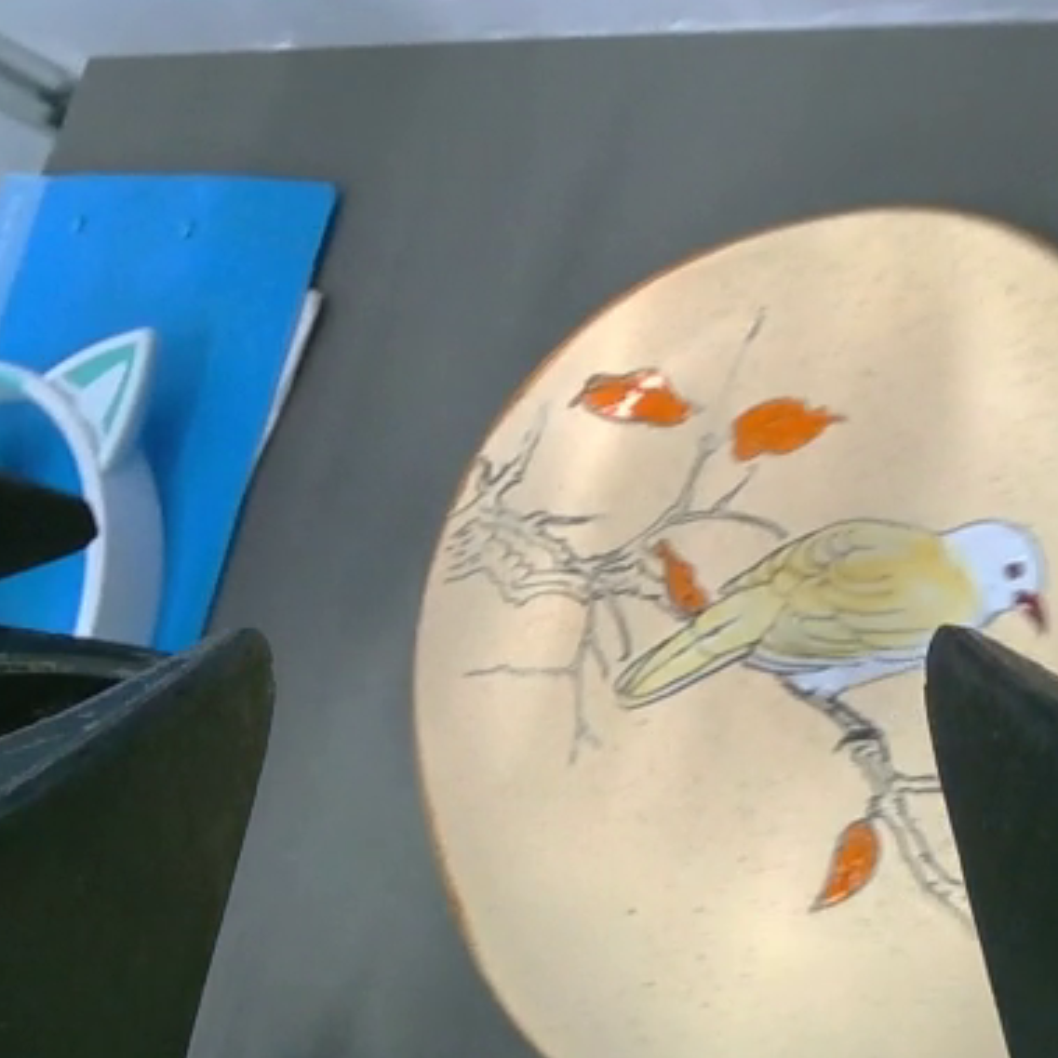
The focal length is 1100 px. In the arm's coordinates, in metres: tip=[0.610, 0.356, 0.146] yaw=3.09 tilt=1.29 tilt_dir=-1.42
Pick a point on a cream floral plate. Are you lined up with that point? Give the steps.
Cream floral plate: pixel (844, 436)
Going straight down, the gripper lands at: (879, 745)
Error right in the image ≈ -0.001 m
Error up in the image ≈ 0.069 m
Image right, in the arm's axes = (cos(yaw), sin(yaw)) = (cos(3.09), sin(3.09)) = (-0.999, 0.052)
Image up, in the arm's axes = (-sin(yaw), cos(yaw)) = (-0.052, -0.999)
Move = error right × image right + error up × image up = -0.001 × (-0.999, 0.052) + 0.069 × (-0.052, -0.999) = (-0.003, -0.069) m
Goal = tip + move = (0.610, 0.356) + (-0.003, -0.069) = (0.607, 0.287) m
Distance to move = √((-0.003)² + (-0.069)²) = 0.069 m
Lined up (within 0.02 m)? 0.069 ≥ 0.02, so no
